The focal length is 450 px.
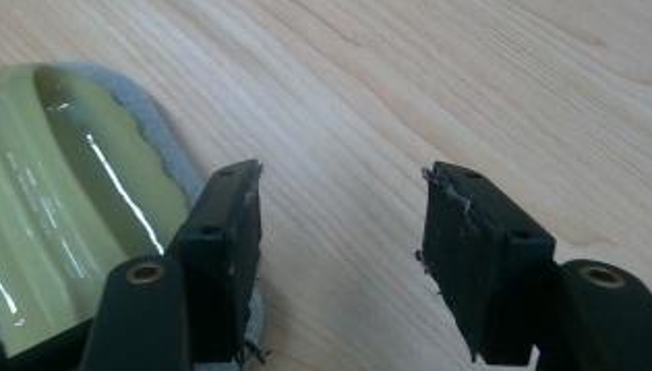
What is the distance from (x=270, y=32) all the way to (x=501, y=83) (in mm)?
112

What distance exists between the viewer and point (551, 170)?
20.3cm

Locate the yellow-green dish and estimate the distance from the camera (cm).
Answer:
(48,210), 11.6 cm

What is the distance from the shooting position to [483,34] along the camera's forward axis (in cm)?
22.7

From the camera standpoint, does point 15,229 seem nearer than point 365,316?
Yes

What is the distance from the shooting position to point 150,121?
0.157m

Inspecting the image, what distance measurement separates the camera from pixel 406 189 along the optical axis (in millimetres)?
187

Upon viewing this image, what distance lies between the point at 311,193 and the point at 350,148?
0.027 meters

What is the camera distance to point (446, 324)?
0.169 metres

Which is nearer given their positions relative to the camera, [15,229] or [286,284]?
[15,229]

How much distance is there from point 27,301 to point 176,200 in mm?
49

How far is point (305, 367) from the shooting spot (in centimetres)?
15.5

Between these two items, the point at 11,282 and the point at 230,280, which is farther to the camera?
the point at 11,282

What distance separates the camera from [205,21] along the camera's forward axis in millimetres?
203

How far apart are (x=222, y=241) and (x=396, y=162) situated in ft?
0.421

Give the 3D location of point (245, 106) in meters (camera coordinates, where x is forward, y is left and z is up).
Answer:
(0.190, 0.035, 0.034)

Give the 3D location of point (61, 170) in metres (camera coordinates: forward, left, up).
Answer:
(0.120, 0.073, 0.004)

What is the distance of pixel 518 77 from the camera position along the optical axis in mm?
220
